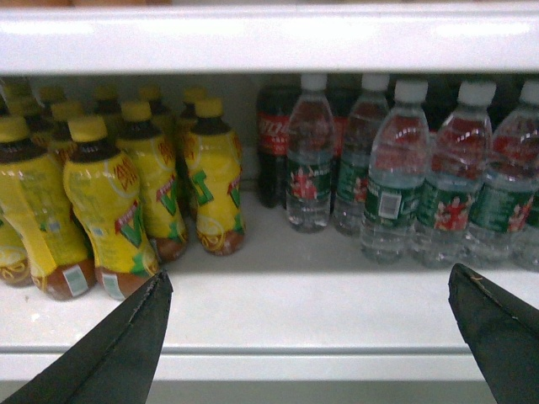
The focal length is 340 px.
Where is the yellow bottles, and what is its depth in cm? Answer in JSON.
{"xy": [109, 194], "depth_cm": 31.3}
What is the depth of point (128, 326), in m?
0.075
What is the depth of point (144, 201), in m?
0.386
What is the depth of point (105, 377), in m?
0.066
